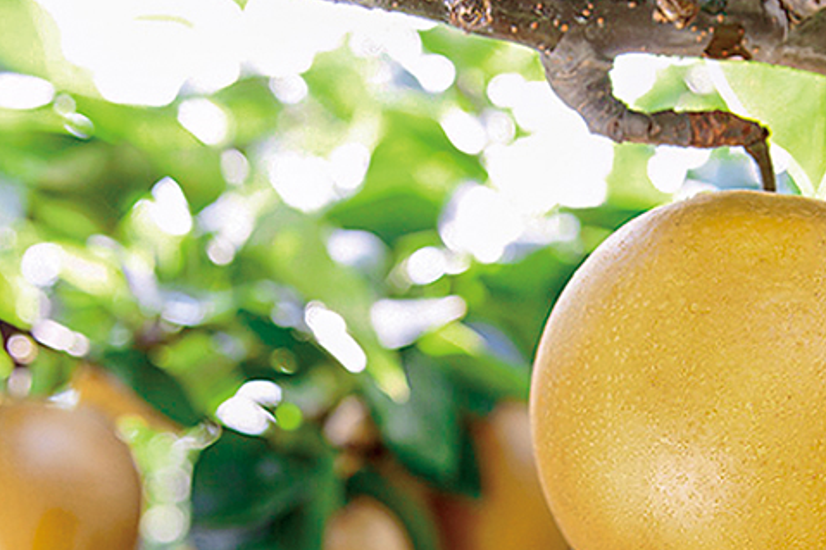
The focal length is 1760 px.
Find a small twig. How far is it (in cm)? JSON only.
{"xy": [640, 126], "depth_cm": 37.7}
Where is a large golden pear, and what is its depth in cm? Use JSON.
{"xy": [769, 416], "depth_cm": 36.0}
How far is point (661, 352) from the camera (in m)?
0.36
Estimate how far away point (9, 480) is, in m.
0.64
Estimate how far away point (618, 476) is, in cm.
36.8
